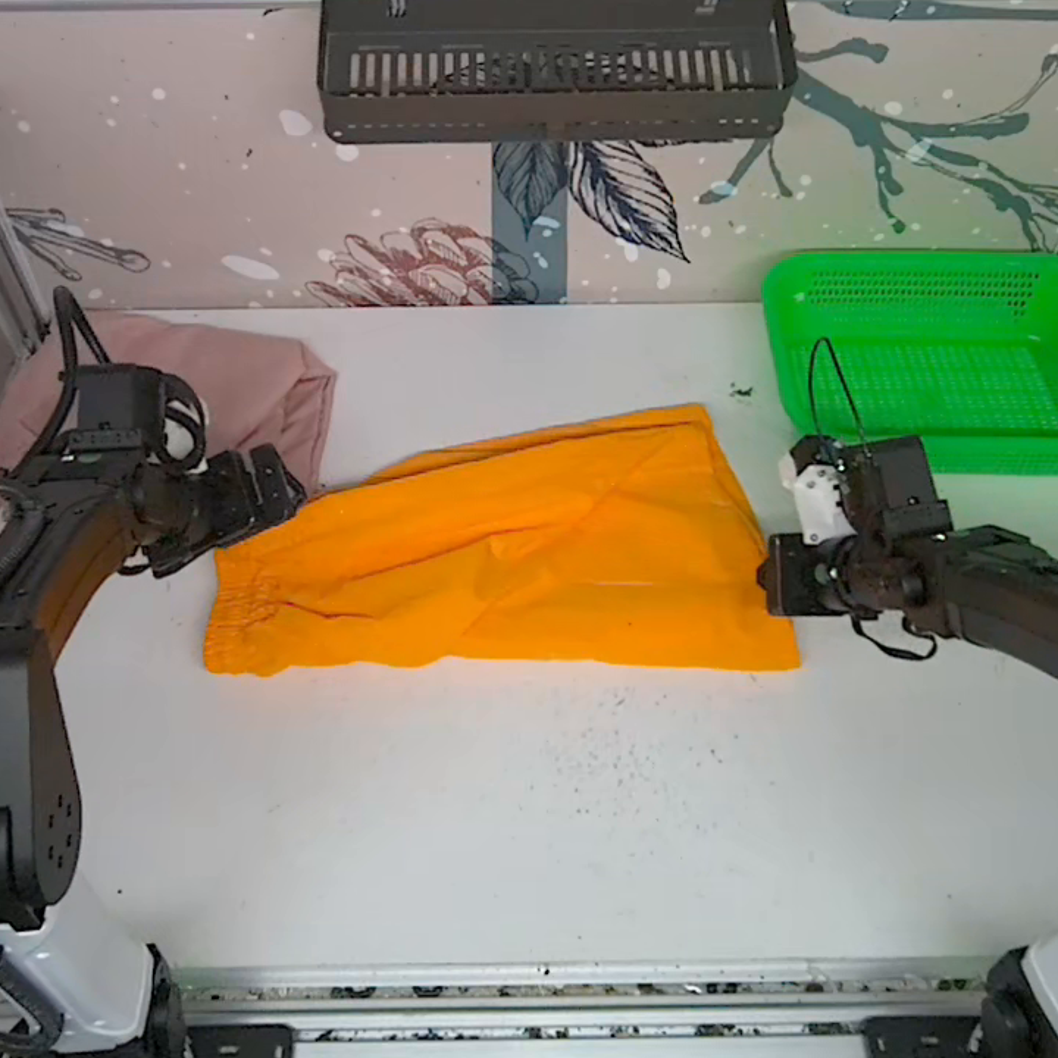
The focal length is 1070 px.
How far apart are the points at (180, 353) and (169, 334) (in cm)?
4.4
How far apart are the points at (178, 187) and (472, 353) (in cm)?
36.5
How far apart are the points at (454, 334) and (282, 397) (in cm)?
22.9
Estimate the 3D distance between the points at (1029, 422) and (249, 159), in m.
0.866
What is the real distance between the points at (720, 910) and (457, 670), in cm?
27.8
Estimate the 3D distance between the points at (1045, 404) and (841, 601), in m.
0.477
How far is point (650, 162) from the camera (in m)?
1.129
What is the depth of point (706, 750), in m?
0.901
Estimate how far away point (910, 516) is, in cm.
75.6
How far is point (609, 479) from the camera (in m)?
1.030
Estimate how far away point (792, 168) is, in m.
1.142
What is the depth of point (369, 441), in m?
1.110
